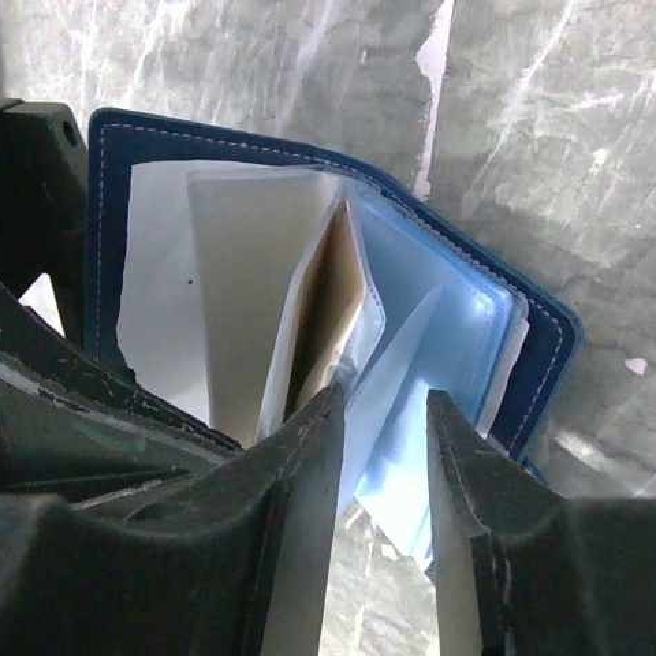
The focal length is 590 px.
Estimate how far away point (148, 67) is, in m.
0.25
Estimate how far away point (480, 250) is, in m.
0.15
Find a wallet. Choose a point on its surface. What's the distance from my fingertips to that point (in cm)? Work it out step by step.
Where the fingertips would meet: at (384, 400), depth ≈ 14.9 cm
Wallet: at (286, 283), depth ≈ 16.6 cm
Forward = object depth - fingertip depth = 16.6 - 14.9 = 1.7 cm
Right of the fingertips ≈ -2.8 cm
Down from the fingertips ≈ -3.0 cm
Total distance = √(forward² + right² + down²) = √(1.7² + (-2.8)² + (-3.0)²) = 4.4 cm
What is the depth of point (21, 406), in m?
0.13
